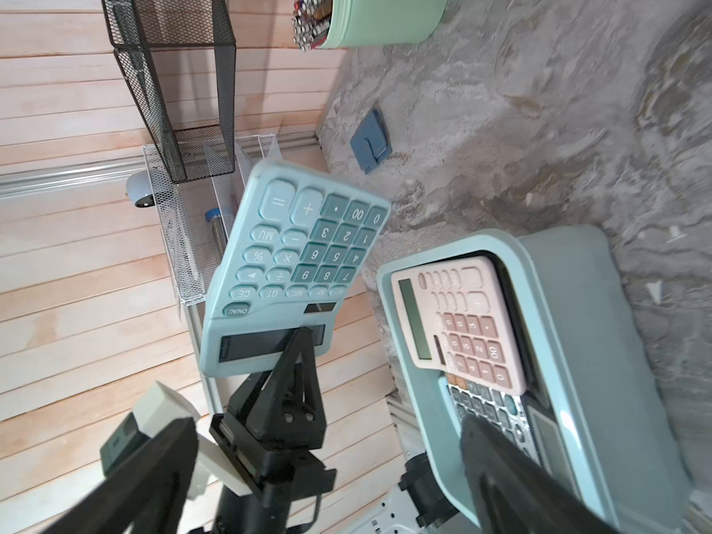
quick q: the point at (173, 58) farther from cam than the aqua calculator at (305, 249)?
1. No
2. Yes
2
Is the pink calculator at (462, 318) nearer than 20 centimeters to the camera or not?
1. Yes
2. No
2
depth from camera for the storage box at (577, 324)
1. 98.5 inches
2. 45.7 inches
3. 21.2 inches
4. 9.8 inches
4
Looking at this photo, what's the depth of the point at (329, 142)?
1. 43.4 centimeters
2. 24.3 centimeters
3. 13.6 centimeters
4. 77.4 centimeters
4
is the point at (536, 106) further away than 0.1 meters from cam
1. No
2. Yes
2
